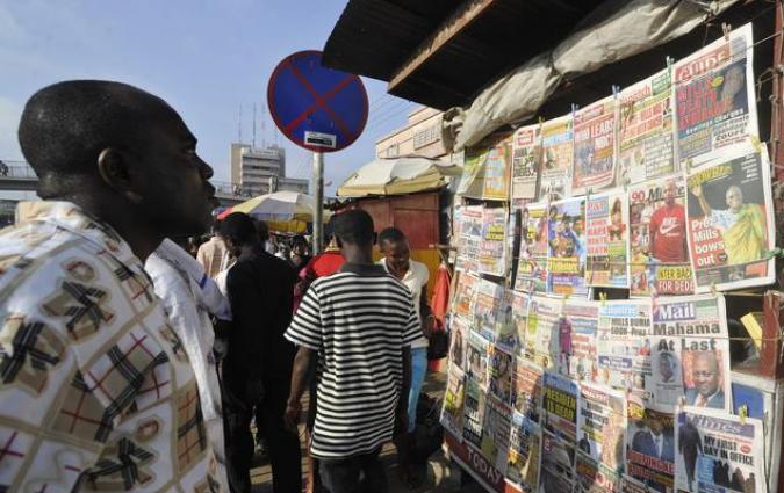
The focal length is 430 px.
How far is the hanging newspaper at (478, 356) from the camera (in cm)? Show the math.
Edge pixels: (470, 331), (485, 388)
Actual size ≈ 40.2 cm
Size in pixels = √((485 - 470)² + (388 - 331)²) = 59 px
Distance = focal length · actual size / size in pixels = 430 · 40.2 / 59 = 293.0 cm
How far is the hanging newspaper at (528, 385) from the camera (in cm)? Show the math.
Edge pixels: (529, 360), (525, 416)
Actual size ≈ 31.8 cm
Size in pixels = √((529 - 525)² + (416 - 360)²) = 56 px
Distance = focal length · actual size / size in pixels = 430 · 31.8 / 56 = 244.2 cm
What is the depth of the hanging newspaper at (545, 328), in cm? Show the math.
Edge pixels: (545, 296), (542, 366)
Actual size ≈ 38.3 cm
Size in pixels = √((545 - 542)² + (366 - 296)²) = 70 px
Distance = focal length · actual size / size in pixels = 430 · 38.3 / 70 = 235.3 cm
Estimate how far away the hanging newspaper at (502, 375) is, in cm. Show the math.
Edge pixels: (504, 351), (499, 398)
Actual size ≈ 29.4 cm
Size in pixels = √((504 - 499)² + (398 - 351)²) = 47 px
Distance = focal length · actual size / size in pixels = 430 · 29.4 / 47 = 269.0 cm
